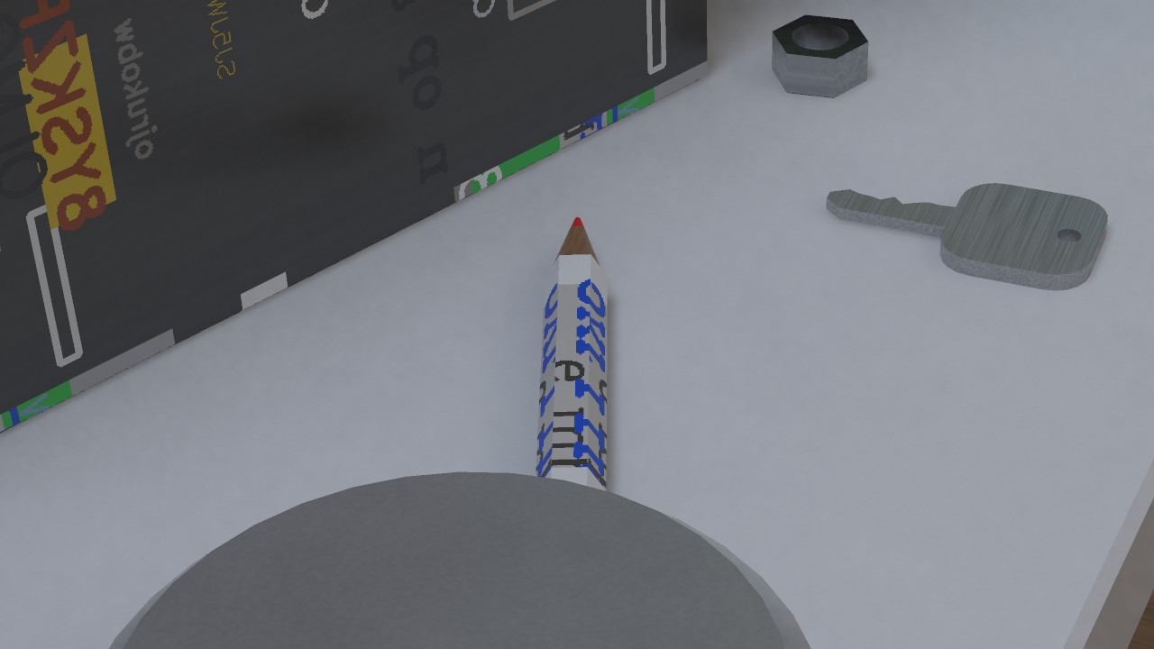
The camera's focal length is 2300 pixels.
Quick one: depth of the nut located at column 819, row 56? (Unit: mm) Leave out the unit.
427
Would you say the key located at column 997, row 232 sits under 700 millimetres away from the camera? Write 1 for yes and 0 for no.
1
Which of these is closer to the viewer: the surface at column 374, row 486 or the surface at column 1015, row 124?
surface at column 374, row 486
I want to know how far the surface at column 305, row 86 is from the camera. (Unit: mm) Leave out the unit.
369
